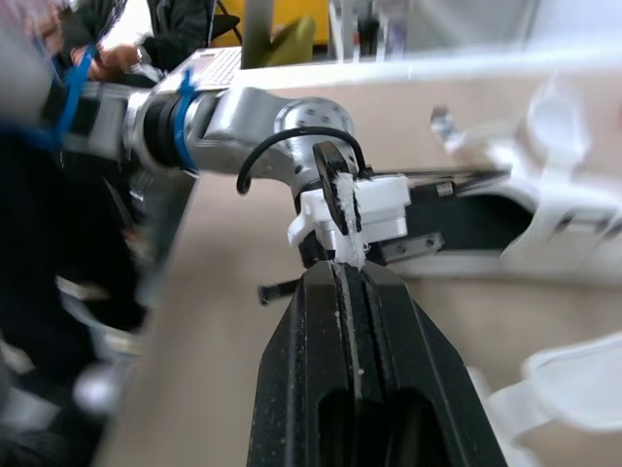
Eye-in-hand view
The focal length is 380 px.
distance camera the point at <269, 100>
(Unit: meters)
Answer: I'd say 0.288 m.
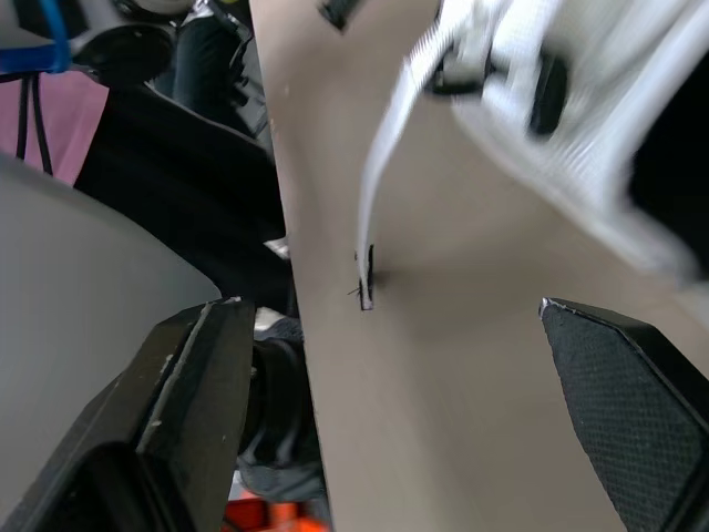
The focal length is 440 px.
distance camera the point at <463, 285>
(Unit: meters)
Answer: I'd say 0.144 m.
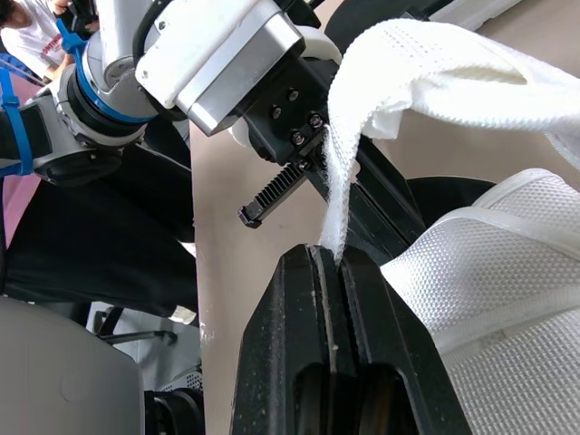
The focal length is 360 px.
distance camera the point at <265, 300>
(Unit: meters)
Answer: I'd say 0.070 m.
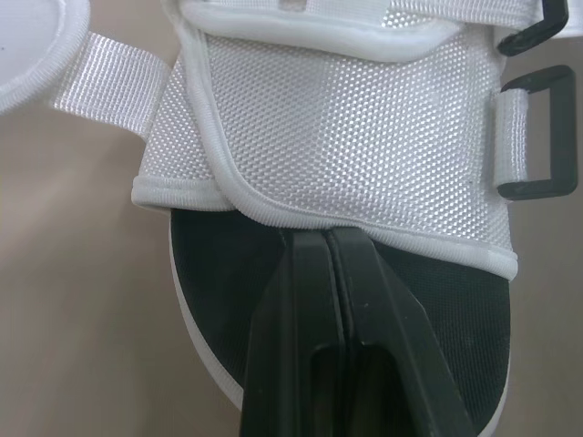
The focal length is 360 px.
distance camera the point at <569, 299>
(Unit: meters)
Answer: I'd say 0.103 m.
